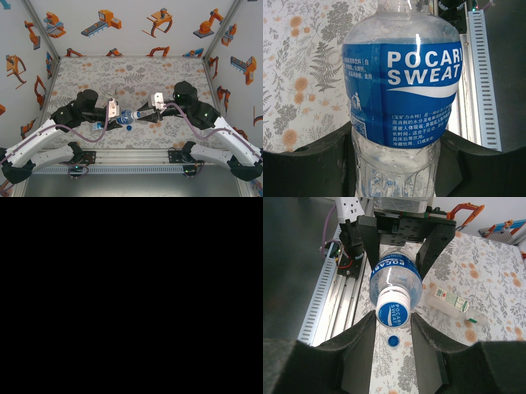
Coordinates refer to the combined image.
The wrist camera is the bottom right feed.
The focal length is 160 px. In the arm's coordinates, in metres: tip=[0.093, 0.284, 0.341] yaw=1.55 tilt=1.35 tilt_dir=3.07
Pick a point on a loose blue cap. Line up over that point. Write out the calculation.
Loose blue cap: pixel (393, 340)
Where the gripper would land: (393, 315)
Offset right in the image: about 0.070 m
Offset up in the image: about 0.044 m, ignoring height (the point only appears below the landing spot because of the viewpoint)
Image right, in the arm's axes = (cos(yaw), sin(yaw)) = (cos(1.55), sin(1.55)) = (0.021, 1.000)
Image up, in the arm's axes = (-sin(yaw), cos(yaw)) = (-1.000, 0.021)
Move = offset right * image right + offset up * image up = 0.070 * (0.021, 1.000) + 0.044 * (-1.000, 0.021) = (-0.043, 0.071) m
Goal = tip + move = (0.093, 0.284) + (-0.043, 0.071) = (0.050, 0.355) m
Distance to move = sqrt((-0.043)^2 + 0.071^2) = 0.083 m
Lined up already (within 0.02 m)? 0.083 >= 0.02, so no
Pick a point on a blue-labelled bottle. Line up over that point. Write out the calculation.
Blue-labelled bottle: pixel (395, 277)
Where the gripper would land: (393, 315)
Offset right in the image: about 0.001 m
Offset up in the image: about 0.041 m
Image right, in the arm's axes = (cos(yaw), sin(yaw)) = (cos(1.55), sin(1.55)) = (0.021, 1.000)
Image up, in the arm's axes = (-sin(yaw), cos(yaw)) = (-1.000, 0.021)
Move = offset right * image right + offset up * image up = 0.001 * (0.021, 1.000) + 0.041 * (-1.000, 0.021) = (-0.041, 0.002) m
Goal = tip + move = (0.093, 0.284) + (-0.041, 0.002) = (0.052, 0.286) m
Distance to move = sqrt((-0.041)^2 + 0.002^2) = 0.041 m
Lined up already (within 0.02 m)? 0.041 >= 0.02, so no
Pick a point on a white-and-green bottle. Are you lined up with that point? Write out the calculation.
White-and-green bottle: pixel (454, 304)
Where the gripper would land: (393, 315)
Offset right in the image: about 0.247 m
Offset up in the image: about 0.152 m
Image right, in the arm's axes = (cos(yaw), sin(yaw)) = (cos(1.55), sin(1.55)) = (0.021, 1.000)
Image up, in the arm's axes = (-sin(yaw), cos(yaw)) = (-1.000, 0.021)
Move = offset right * image right + offset up * image up = 0.247 * (0.021, 1.000) + 0.152 * (-1.000, 0.021) = (-0.147, 0.250) m
Goal = tip + move = (0.093, 0.284) + (-0.147, 0.250) = (-0.054, 0.534) m
Distance to move = sqrt((-0.147)^2 + 0.250^2) = 0.290 m
Lined up (within 0.02 m)? 0.290 >= 0.02, so no
